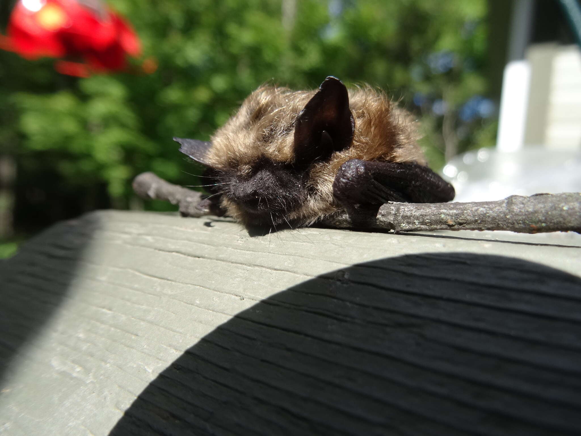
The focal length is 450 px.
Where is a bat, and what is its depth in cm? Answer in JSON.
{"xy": [313, 157], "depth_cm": 9.1}
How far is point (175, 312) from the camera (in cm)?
7.8
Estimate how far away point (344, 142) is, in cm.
9.1
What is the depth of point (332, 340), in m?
0.062
